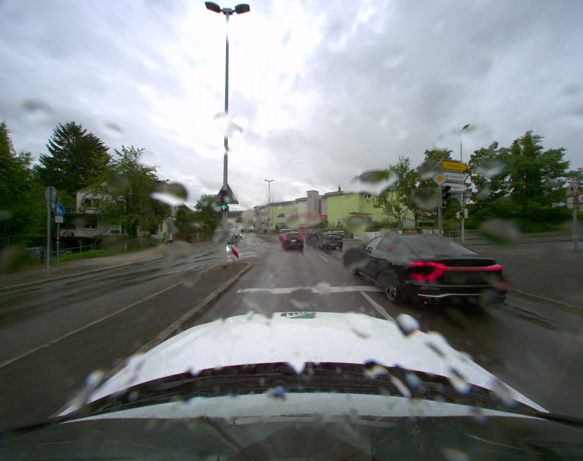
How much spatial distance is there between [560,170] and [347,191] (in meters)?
33.9

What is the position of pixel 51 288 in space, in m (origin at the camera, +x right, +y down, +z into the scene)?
(-7.37, 1.76, 6.59)

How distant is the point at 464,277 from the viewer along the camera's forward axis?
329cm

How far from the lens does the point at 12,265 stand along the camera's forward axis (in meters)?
9.01

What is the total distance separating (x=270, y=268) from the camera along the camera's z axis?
9.09 m

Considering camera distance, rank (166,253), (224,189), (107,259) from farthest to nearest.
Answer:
(166,253) > (107,259) > (224,189)

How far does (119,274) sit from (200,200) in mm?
35345

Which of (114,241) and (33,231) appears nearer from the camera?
(33,231)

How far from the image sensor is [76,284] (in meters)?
6.87

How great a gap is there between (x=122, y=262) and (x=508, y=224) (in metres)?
46.6

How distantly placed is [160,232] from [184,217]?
6707 mm

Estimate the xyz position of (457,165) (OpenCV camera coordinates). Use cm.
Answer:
(674, -262, 909)

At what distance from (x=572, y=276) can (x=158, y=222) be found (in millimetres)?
30797

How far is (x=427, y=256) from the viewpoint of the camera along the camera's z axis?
3.84 meters

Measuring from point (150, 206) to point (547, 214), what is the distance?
191ft

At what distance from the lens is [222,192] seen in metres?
8.25

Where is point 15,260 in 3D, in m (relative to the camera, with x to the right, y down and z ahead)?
(-12.36, 1.35, 9.64)

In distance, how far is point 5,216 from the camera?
9.00m

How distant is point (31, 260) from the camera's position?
31.6 feet

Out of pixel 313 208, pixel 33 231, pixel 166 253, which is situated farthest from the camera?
pixel 313 208

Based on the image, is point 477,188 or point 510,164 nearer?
point 510,164

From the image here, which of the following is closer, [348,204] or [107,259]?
[107,259]

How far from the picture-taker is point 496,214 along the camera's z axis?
31380 millimetres
